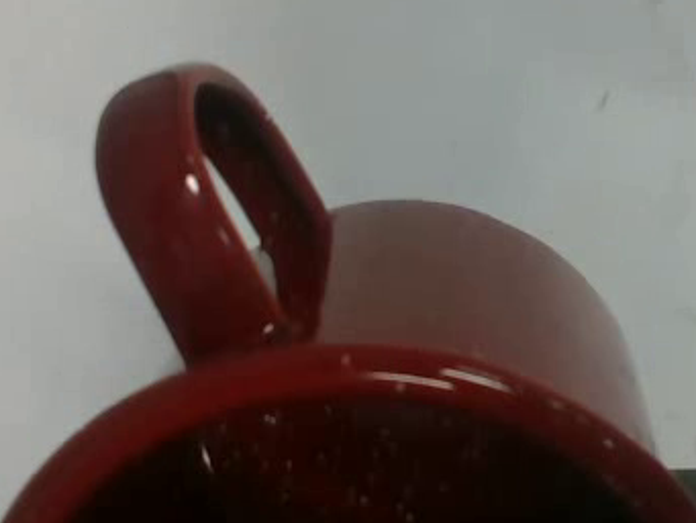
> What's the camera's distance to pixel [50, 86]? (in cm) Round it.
Estimated at 38 cm.
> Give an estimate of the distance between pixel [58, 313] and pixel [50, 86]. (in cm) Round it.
About 7 cm apart.
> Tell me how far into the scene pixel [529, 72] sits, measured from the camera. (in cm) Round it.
Roughly 34 cm.
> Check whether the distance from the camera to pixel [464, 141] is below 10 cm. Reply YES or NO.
NO
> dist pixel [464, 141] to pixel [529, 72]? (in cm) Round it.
It comes to 3 cm.
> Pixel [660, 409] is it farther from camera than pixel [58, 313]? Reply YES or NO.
NO
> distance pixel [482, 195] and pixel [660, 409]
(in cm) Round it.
Roughly 8 cm.
